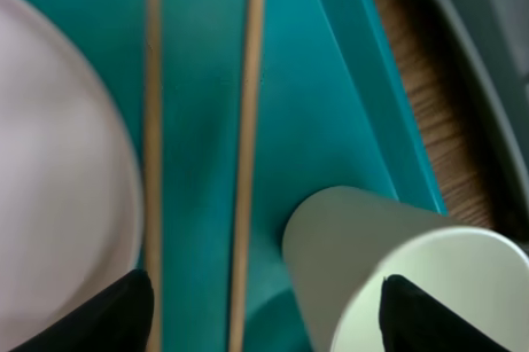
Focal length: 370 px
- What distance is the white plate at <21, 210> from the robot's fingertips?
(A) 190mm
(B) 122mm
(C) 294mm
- B
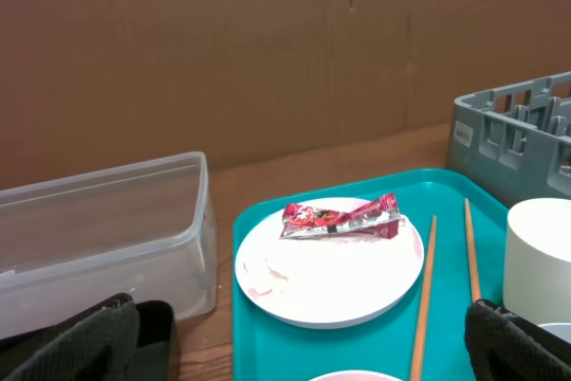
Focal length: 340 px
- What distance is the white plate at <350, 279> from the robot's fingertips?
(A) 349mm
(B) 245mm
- B
